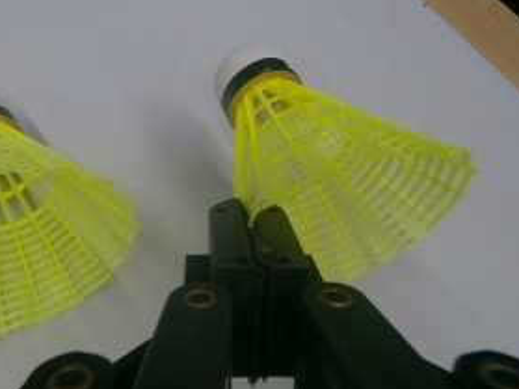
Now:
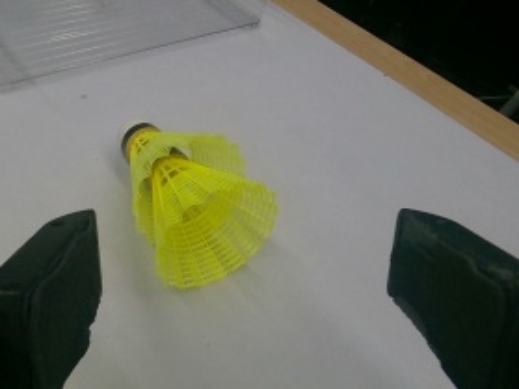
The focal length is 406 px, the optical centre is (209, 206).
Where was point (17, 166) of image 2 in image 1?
out of view
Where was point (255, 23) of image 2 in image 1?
out of view
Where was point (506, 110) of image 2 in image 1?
out of view
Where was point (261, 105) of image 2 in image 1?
[216, 47]
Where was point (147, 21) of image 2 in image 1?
out of view
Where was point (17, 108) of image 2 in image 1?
out of view
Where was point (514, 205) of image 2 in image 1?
out of view
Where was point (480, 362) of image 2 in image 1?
on the gripper
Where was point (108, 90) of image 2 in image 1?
out of view
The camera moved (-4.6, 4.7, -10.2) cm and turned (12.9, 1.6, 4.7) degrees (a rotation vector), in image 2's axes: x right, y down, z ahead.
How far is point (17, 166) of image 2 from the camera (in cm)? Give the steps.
Same point in image 1: out of view, so can't triangulate
Depth by eye ≈ 23.8 cm
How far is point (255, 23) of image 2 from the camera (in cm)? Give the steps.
Same point in image 1: out of view, so can't triangulate
Depth by eye ≈ 38.3 cm
